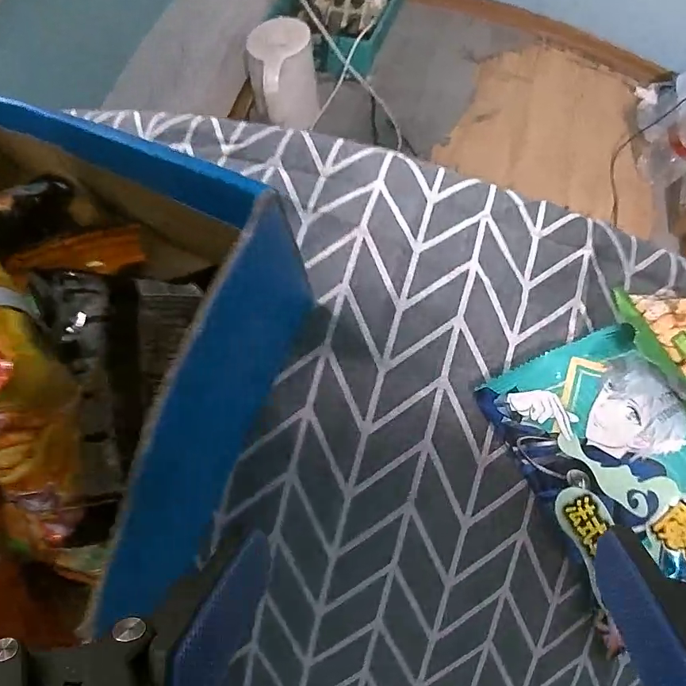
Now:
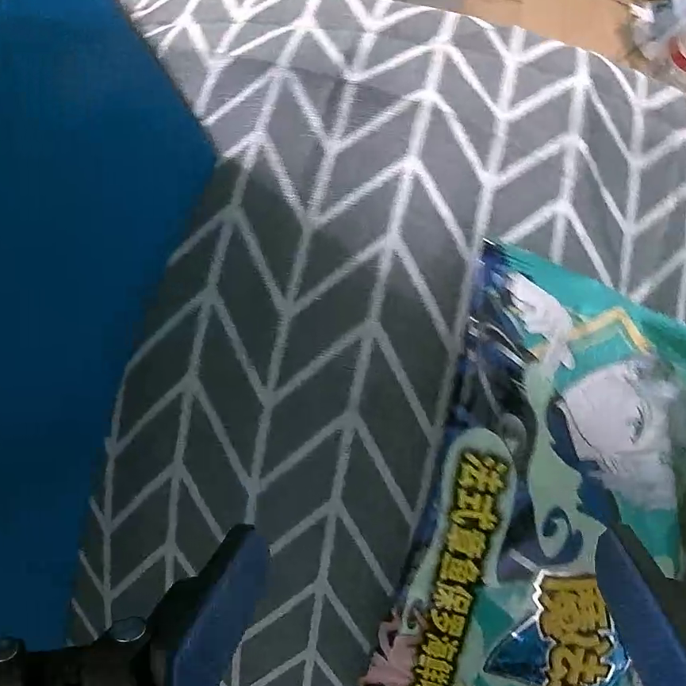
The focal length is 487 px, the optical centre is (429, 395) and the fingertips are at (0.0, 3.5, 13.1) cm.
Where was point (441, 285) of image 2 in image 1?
[475, 417]
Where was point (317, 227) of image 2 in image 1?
[389, 368]
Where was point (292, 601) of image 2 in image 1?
[355, 635]
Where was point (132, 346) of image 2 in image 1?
[243, 443]
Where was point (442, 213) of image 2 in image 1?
[478, 362]
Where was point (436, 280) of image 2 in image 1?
[471, 413]
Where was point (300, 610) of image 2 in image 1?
[361, 641]
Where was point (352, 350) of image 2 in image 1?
[413, 460]
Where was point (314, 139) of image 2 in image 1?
[387, 296]
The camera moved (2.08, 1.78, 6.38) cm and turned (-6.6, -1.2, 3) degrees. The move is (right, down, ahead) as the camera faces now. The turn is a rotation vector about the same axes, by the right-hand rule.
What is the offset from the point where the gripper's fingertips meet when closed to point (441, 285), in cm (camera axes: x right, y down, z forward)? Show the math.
Match in image 1: (475, 417)
Lens distortion: small
Corrected for the turn = (475, 417) rotated by (6.6, 1.2, -3) degrees = (485, 358)
Shift in y = 358 - 285 = 73 px
Pixels from centre = 358 - 395 = -37 px
Depth = (focal length * move down - pixels from centre * move ahead) / shift = (487 * 1.78 - (-37) * 6.38) / 73 = (866.86 - (-236.06)) / 73 = 1102.92 / 73 = 15.1 cm
Right of the camera = (x - centre x) * depth / focal length = (441 - 429) * 15.1 / 487 = 0.4 cm
Down from the camera = (y - centre y) * depth / focal length = (285 - 395) * 15.1 / 487 = -3.4 cm
From the fingertips = (right, down, depth) - fingertips = (0.4, -3.4, 15.1) - (0.0, 3.5, 13.1) = (0.4, -6.9, 2.0) cm
If I closed now, would that point be between the fingertips? no
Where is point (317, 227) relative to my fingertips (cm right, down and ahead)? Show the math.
Match in image 1: (389, 368)
Lens distortion: too large to triangulate
Depth ~ 14.2 cm
Right of the camera ~ -3.5 cm
Down from the camera ~ -5.2 cm
From the fingertips = (right, down, depth) - fingertips = (-3.5, -5.2, 14.2) - (0.0, 3.5, 13.1) = (-3.5, -8.7, 1.1) cm
If I closed now, would that point be between the fingertips? no
